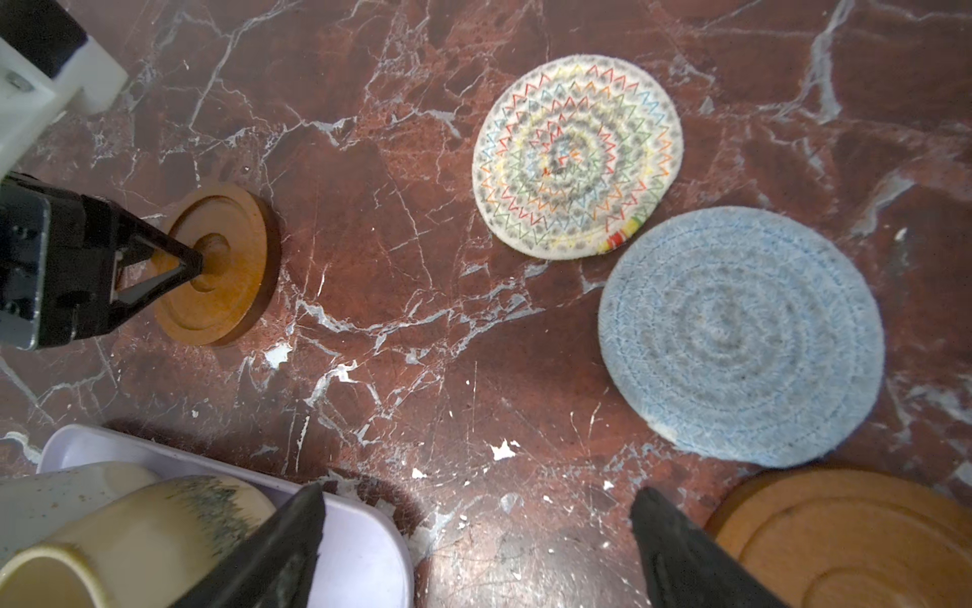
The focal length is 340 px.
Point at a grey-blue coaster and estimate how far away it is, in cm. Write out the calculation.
Position in the image: (740, 330)
Endpoints: (720, 458), (763, 211)
Size in the image = √((763 - 720)² + (458 - 211)²) = 251 px
Real size ≈ 10.4 cm
Depth = focal length · real size / size in the image = 340 · 10.4 / 251 = 14.1 cm
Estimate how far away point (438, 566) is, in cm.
17.9
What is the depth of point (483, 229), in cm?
19.7
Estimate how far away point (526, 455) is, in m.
0.17
